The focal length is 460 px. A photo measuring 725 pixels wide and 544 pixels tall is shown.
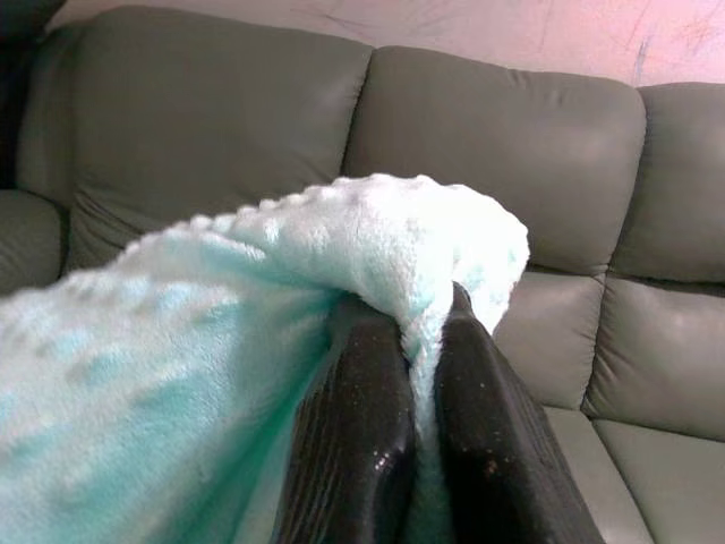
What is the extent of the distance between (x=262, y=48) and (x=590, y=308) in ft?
2.65

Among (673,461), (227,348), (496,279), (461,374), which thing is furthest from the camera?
(673,461)

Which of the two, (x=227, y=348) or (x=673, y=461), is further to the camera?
(x=673, y=461)

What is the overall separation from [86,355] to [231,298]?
0.04m

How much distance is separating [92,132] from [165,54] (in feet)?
0.68

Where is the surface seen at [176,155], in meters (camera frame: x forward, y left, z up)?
(0.856, 0.353, 0.207)

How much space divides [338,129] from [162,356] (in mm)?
830

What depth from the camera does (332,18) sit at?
3.409ft

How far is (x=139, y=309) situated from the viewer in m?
0.12

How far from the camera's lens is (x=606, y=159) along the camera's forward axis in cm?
82.3

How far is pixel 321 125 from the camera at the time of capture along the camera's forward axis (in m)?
0.87

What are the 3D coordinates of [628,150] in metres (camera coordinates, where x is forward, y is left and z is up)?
(0.826, -0.477, 0.210)

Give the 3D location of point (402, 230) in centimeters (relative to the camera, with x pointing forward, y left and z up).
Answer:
(8.5, -0.7, 0.7)

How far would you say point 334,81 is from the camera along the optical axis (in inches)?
34.04

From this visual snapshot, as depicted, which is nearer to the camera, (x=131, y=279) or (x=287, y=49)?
(x=131, y=279)

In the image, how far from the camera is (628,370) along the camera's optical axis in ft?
2.84

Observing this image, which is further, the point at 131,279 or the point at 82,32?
the point at 82,32

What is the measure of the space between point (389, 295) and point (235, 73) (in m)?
0.89

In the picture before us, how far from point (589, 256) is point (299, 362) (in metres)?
0.91

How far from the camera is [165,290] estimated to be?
12.2 centimetres

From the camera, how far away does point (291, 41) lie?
87.9 cm

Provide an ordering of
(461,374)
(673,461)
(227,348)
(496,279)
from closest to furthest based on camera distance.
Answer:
(461,374), (227,348), (496,279), (673,461)

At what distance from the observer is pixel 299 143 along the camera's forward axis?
2.841 feet
